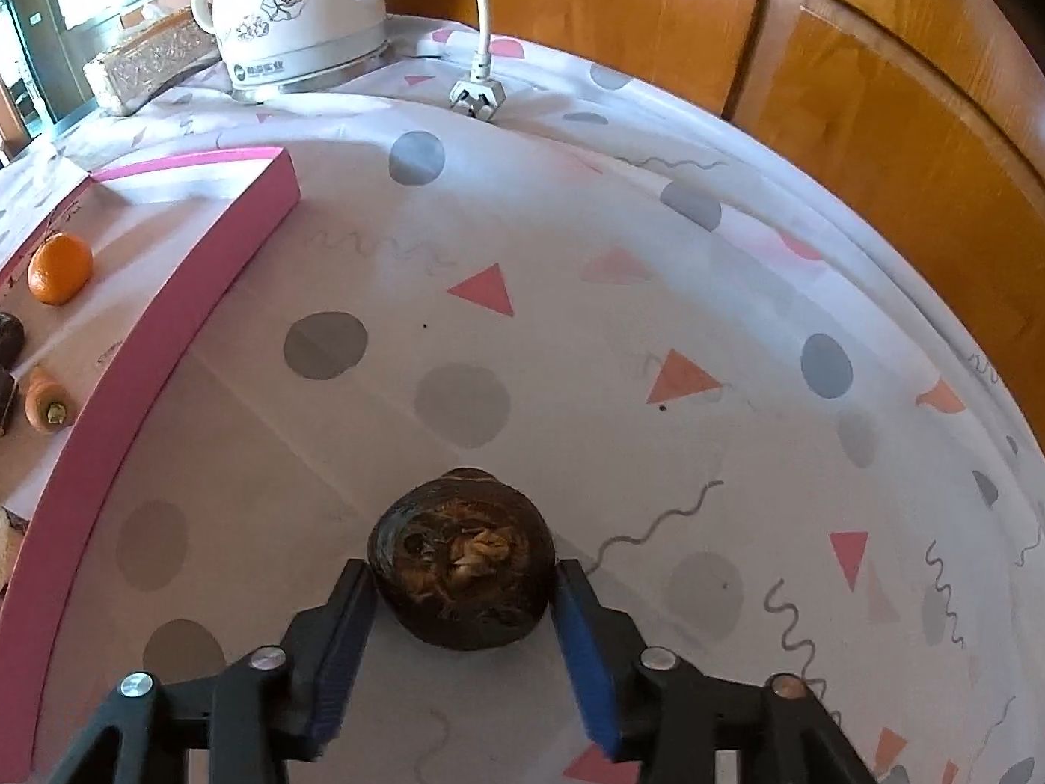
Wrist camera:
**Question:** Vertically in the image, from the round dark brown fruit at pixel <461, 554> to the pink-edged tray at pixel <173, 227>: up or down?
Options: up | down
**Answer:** up

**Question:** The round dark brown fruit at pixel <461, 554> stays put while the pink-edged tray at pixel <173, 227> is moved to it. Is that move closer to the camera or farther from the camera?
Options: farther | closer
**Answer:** closer

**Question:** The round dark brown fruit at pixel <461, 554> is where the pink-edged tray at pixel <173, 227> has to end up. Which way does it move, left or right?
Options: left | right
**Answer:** right

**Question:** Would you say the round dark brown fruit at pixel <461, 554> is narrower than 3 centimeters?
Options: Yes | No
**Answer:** No

